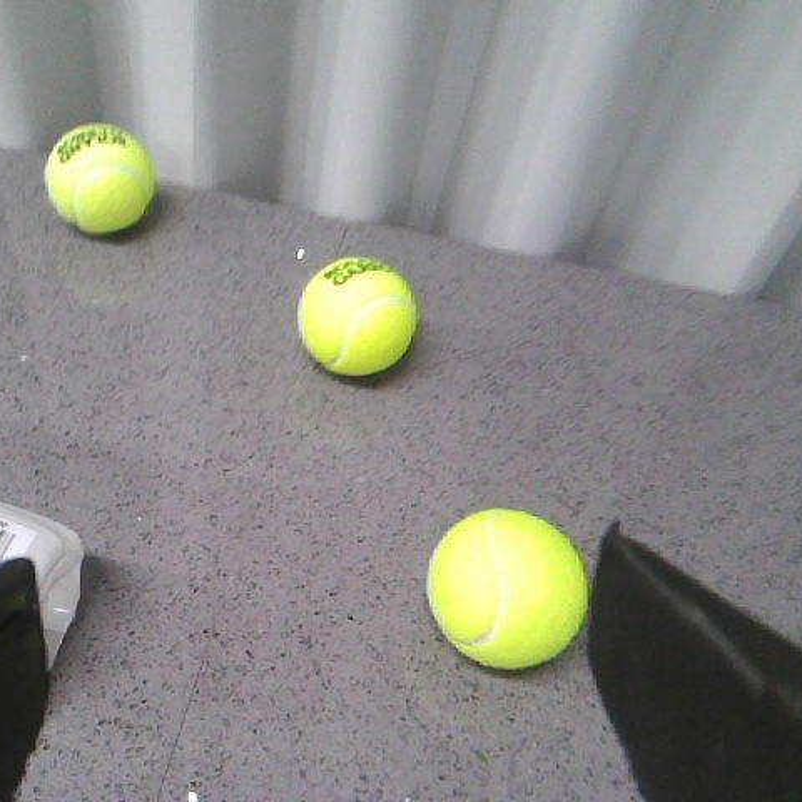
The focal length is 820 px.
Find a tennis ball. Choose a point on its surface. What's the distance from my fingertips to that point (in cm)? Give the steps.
Where the fingertips would meet: pixel (323, 607), depth ≈ 11.7 cm
Tennis ball: pixel (505, 577), depth ≈ 33.2 cm
Ahead = object depth − fingertip depth = 33.2 − 11.7 = 21.5 cm
Right of the fingertips ≈ 7.9 cm
Down from the fingertips ≈ 4.7 cm
Straight-line distance = √(ahead² + right² + down²) = √(21.5² + 7.9² + 4.7²) = 23.4 cm
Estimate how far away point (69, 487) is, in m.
0.411
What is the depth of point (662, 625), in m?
0.094
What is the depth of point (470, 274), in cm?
56.6
